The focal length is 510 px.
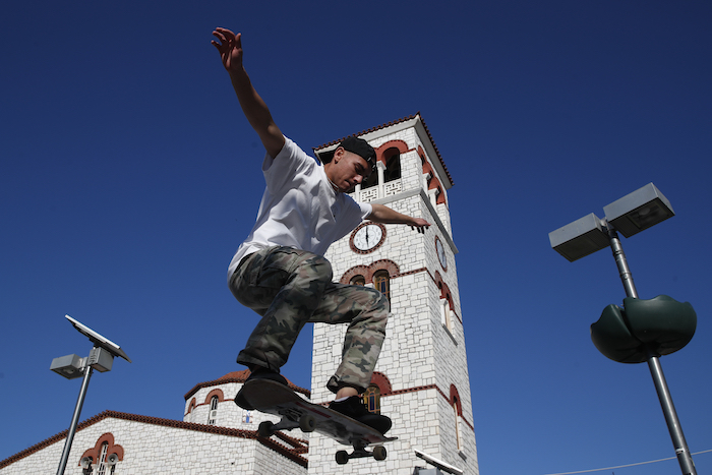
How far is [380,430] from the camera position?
2.92 m

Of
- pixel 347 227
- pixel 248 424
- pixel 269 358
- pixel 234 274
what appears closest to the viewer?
pixel 269 358

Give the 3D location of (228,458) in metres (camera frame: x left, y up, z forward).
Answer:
(3.88, -6.71, 15.45)

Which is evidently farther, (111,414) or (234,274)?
(111,414)

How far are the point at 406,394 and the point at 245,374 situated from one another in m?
12.8

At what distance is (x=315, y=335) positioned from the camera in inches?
646

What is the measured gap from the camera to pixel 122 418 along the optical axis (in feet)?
59.5

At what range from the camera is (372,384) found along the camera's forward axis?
14742 mm

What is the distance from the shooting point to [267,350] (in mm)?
2543

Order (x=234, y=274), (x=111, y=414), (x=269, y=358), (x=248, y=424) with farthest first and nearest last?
(x=248, y=424) → (x=111, y=414) → (x=234, y=274) → (x=269, y=358)

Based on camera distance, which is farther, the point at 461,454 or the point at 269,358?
the point at 461,454

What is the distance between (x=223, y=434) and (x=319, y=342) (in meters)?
4.20

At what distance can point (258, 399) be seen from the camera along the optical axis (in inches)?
102

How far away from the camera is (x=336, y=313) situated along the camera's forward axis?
308cm

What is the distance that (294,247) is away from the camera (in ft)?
9.87

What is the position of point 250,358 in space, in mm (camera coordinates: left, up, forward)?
(521, -600, 2518)

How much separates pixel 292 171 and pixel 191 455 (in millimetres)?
15686

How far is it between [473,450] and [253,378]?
15.4 meters

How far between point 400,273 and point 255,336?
1419 cm

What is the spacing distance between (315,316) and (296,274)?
0.48 meters

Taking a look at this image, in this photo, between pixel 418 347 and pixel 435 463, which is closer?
pixel 435 463

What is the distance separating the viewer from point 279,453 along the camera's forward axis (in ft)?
54.2

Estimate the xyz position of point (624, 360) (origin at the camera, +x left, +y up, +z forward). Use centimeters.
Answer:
(-211, -97, 400)
